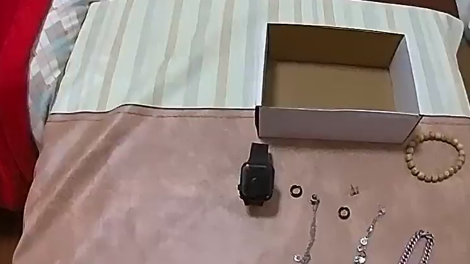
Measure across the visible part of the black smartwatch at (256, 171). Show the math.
True size ≈ 6.7 cm
Edges: (254, 205), (258, 143)
Size in pixels = √((258 − 254)² + (205 − 143)²) = 62 px
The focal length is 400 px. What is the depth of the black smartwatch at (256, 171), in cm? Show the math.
Depth = focal length × true size / size in pixels = 400 × 6.7 / 62 = 43.2 cm
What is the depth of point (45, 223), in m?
0.40
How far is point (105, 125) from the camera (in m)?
0.45
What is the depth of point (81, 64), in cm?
49.2
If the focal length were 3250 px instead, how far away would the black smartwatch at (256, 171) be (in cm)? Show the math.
Depth = focal length × true size / size in pixels = 3250 × 6.7 / 62 = 351.2 cm
